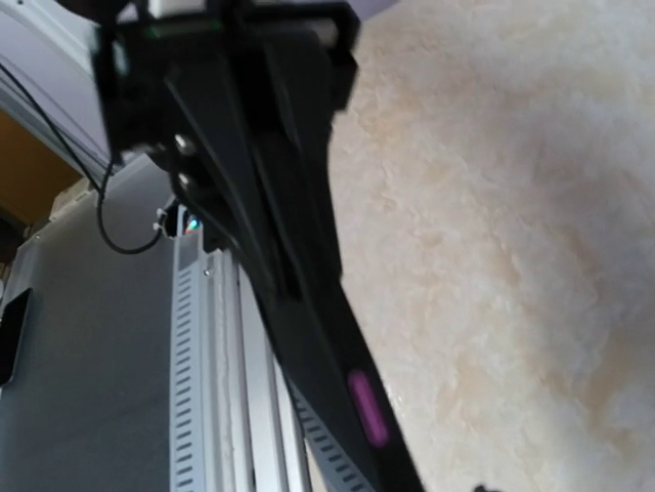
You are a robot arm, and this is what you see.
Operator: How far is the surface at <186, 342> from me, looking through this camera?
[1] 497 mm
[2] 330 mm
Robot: 1
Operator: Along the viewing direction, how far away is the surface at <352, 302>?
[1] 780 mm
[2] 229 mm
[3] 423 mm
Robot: 3
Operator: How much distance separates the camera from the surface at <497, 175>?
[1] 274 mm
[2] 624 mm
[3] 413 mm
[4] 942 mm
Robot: 3
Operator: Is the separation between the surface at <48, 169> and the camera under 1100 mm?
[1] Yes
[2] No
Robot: 2
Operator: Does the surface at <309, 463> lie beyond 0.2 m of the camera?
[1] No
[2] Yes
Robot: 2
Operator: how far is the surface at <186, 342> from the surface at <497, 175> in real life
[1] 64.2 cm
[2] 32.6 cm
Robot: 2
